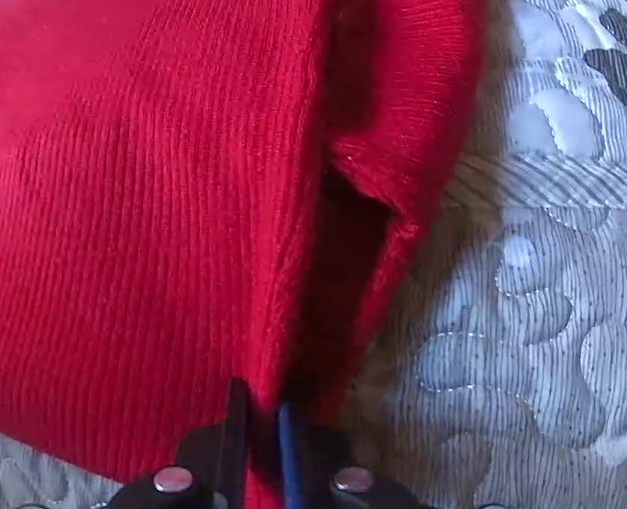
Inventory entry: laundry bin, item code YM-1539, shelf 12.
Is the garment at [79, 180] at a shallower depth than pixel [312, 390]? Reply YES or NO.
NO
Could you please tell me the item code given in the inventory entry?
The item code is YM-1539.
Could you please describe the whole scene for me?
A red ribbed garment lies on a pale quilted cover with stitched curves and thin stripes. At the bottom edge, two dark gripper fingers reach in and appear to be holding part of the garment.
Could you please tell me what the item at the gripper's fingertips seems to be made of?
It seems to be made of a knitted fabric.
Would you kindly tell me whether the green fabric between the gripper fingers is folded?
That fabric is red, not green.
